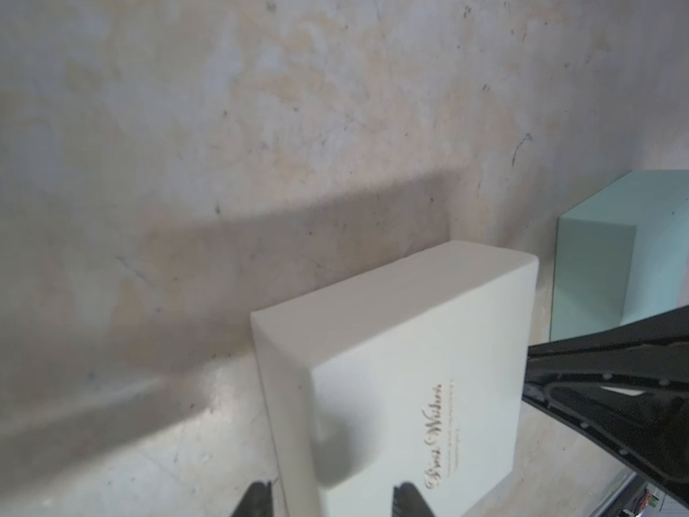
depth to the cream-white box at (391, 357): 98 millimeters.
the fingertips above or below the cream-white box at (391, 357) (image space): Below.
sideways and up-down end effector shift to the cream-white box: Right: 19 millimeters / up: 28 millimeters.
